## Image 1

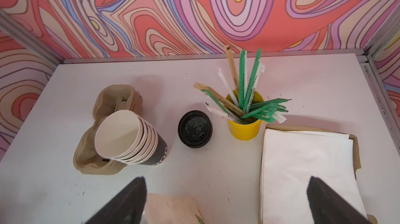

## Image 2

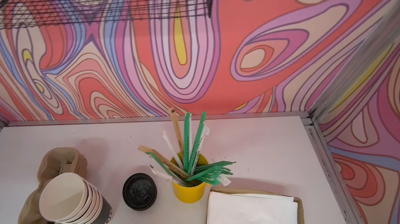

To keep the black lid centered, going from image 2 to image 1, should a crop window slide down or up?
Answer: up
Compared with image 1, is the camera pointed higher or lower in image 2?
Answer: higher
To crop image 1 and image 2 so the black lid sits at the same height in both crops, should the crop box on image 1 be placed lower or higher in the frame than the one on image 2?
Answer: higher
